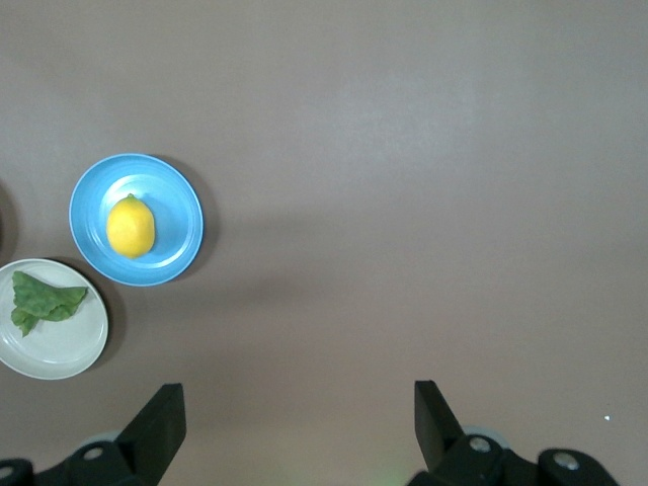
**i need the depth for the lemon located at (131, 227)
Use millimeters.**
540 millimeters.

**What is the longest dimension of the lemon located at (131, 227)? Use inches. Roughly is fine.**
4 inches.

